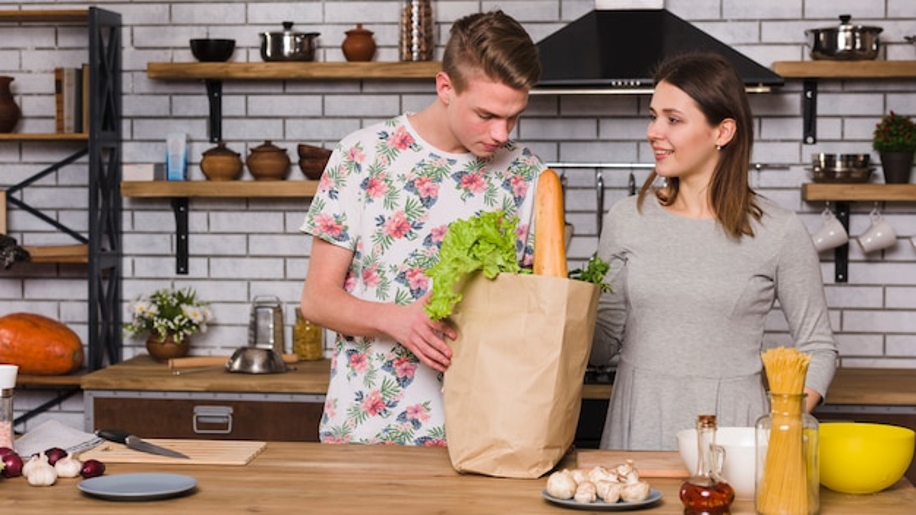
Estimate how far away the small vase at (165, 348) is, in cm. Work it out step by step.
Edges: (145, 344), (189, 348)
True size ≈ 17.3 cm
Size in pixels = √((189 − 145)² + (348 − 344)²) = 44 px
Focal length ≈ 1240 px
Depth = focal length × true size ÷ size in pixels = 1240 × 17.3 ÷ 44 = 487.5 cm
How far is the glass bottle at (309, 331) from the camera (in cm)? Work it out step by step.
Edges: (299, 307), (299, 360)
True size ≈ 20.6 cm
Size in pixels = 360 − 307 = 53 px
Depth = focal length × true size ÷ size in pixels = 1240 × 20.6 ÷ 53 = 482.0 cm
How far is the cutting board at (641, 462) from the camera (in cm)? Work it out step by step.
Edges: (576, 462), (686, 465)
True size ≈ 21.3 cm
Size in pixels = √((686 − 576)² + (465 − 462)²) = 110 px
Depth = focal length × true size ÷ size in pixels = 1240 × 21.3 ÷ 110 = 240.1 cm
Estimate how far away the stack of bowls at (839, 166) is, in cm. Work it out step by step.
Edges: (811, 167), (874, 167)
True size ≈ 23.5 cm
Size in pixels = 874 − 811 = 63 px
Depth = focal length × true size ÷ size in pixels = 1240 × 23.5 ÷ 63 = 462.5 cm
